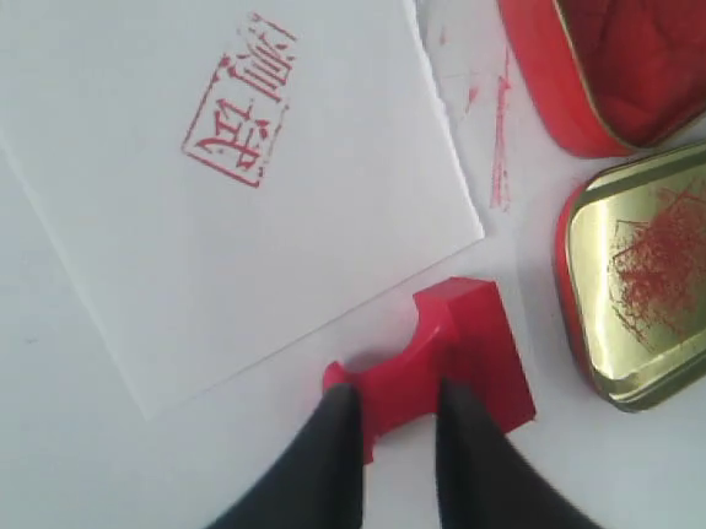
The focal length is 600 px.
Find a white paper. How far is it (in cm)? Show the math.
Position in the image: (203, 269)
Opposite edges: (45, 225), (415, 40)
Span in pixels = √((415 - 45)² + (225 - 40)²) = 414 px
Actual span ≈ 10.6 cm
Depth = focal length · actual span / span in pixels = 600 · 10.6 / 414 = 15.4 cm
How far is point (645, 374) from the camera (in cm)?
21.9
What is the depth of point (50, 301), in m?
0.126
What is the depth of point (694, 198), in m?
0.236
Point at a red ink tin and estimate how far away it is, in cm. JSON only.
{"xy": [620, 73], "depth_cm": 20.1}
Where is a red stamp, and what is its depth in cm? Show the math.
Position in the image: (236, 125)
Opposite edges: (218, 170), (279, 26)
Span in pixels = √((279 - 218)² + (170 - 26)²) = 156 px
Actual span ≈ 4.0 cm
Depth = focal length · actual span / span in pixels = 600 · 4.0 / 156 = 15.4 cm
